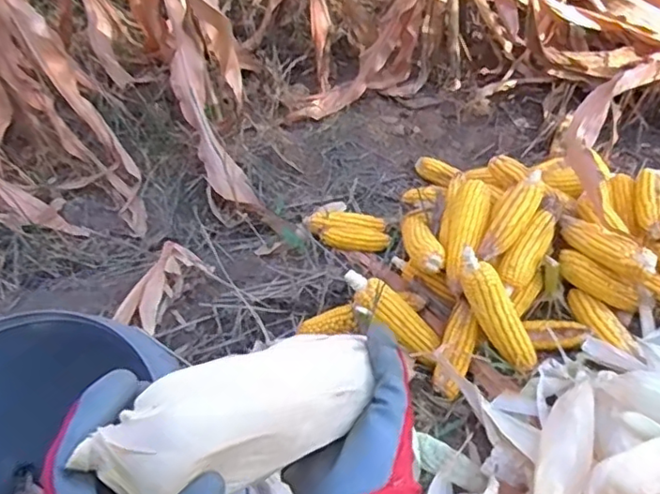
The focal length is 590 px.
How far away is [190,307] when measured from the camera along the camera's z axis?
1083mm

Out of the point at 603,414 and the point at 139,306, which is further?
the point at 139,306

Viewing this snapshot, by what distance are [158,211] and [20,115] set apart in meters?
0.423

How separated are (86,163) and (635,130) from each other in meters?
1.284

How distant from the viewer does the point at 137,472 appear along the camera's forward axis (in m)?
0.301

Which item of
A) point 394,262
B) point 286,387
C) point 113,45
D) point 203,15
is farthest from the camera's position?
point 113,45

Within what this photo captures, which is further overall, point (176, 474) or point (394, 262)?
point (394, 262)

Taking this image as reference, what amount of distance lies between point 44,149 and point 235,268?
72.4 cm

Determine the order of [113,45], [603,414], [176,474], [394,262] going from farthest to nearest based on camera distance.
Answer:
[113,45] > [394,262] > [603,414] > [176,474]

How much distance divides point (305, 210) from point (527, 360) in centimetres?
52.7

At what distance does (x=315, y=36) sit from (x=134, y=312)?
843 mm

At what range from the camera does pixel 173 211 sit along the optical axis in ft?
4.296

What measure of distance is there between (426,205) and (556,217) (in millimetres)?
251

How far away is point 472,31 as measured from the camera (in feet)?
5.312

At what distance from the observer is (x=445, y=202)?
1035mm

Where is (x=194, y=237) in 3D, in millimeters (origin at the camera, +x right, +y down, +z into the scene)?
(-268, -20, 1202)

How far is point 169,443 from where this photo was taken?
0.303 meters

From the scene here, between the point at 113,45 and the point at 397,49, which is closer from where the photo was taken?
the point at 397,49

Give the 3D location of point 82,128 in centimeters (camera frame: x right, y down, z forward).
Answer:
(-67.0, -32.3, 165.0)

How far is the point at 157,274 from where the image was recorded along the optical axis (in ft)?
3.591

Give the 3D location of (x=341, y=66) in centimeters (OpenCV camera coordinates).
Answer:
(3.3, -51.2, 164.3)

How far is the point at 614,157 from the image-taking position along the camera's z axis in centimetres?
125.0

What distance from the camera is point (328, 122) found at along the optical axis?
1.431 metres
